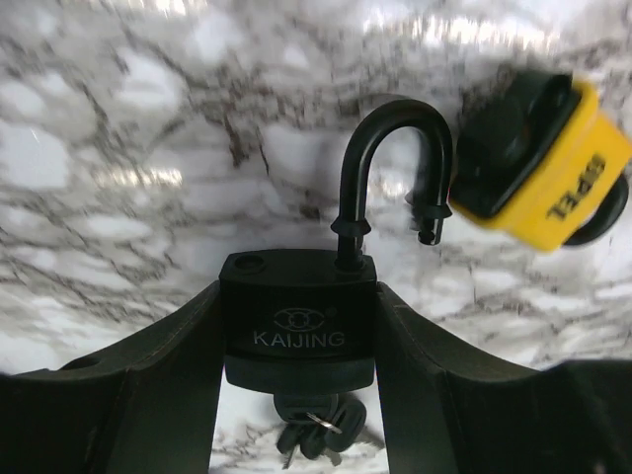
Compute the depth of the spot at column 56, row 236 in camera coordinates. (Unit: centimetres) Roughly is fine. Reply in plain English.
From the lens, the spot at column 56, row 236 is about 13 centimetres away.
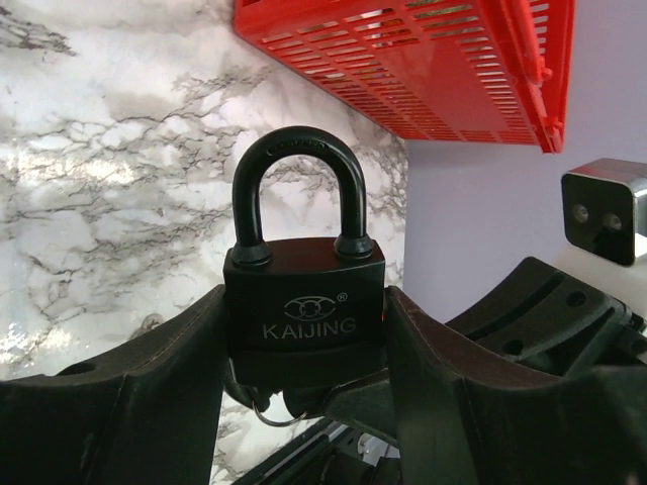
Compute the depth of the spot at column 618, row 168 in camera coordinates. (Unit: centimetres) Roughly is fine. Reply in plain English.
From the lens, the spot at column 618, row 168 is about 18 centimetres away.
